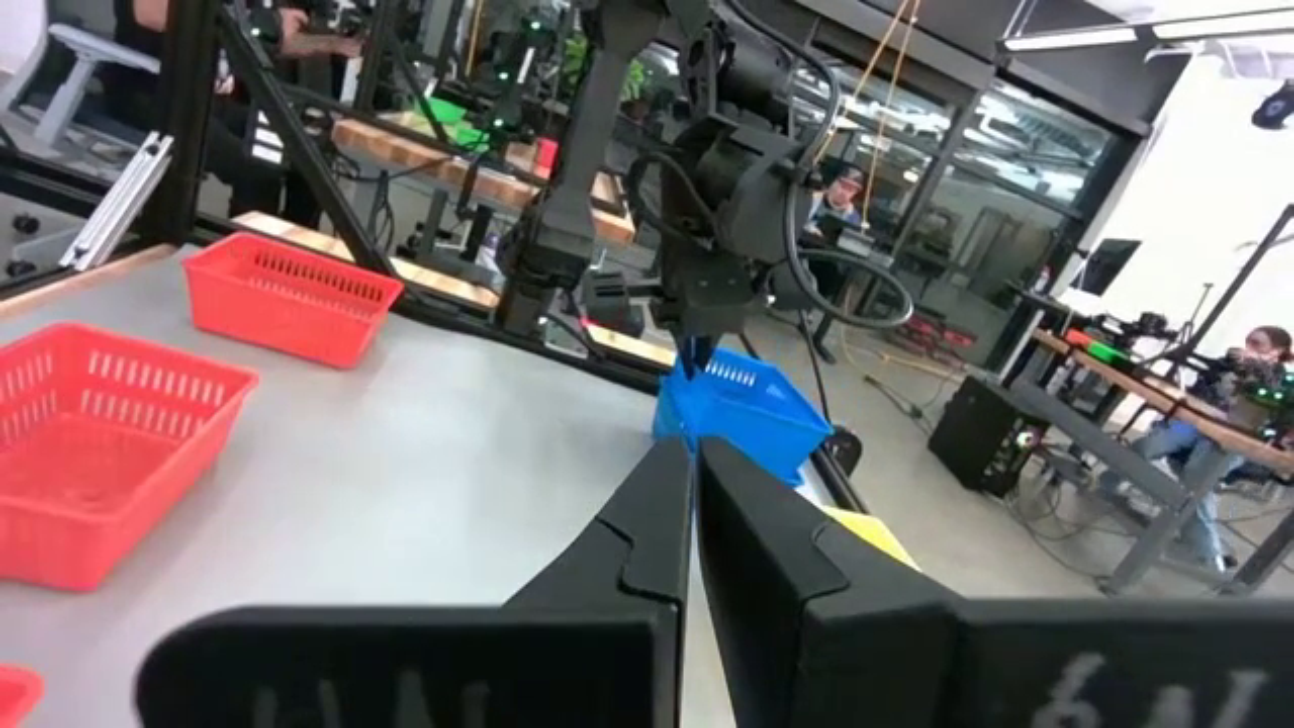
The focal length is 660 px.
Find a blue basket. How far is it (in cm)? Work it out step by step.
Position in the image: (741, 417)
Edges: (661, 382), (823, 440)
Size in pixels = √((823 − 661)² + (440 − 382)²) = 172 px
Actual size ≈ 16.0 cm
Depth = focal length × actual size ÷ size in pixels = 660 × 16.0 ÷ 172 = 61.4 cm
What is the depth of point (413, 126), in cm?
175.9
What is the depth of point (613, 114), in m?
0.655
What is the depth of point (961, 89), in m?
4.206
